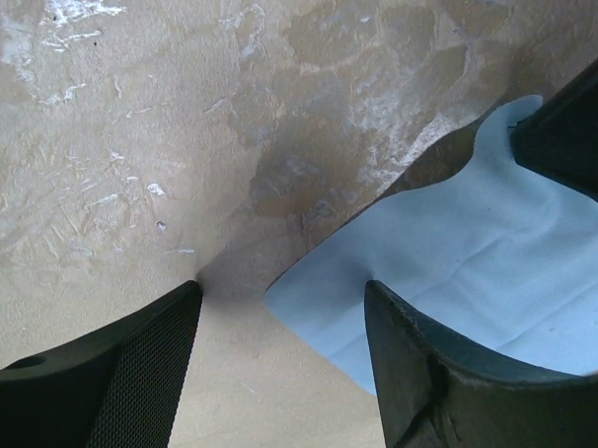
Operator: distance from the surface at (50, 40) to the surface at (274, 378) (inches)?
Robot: roughly 6.0 inches
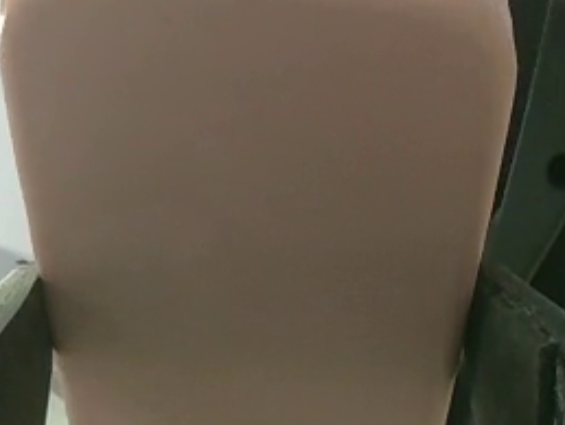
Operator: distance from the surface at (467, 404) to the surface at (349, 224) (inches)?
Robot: roughly 3.0 inches
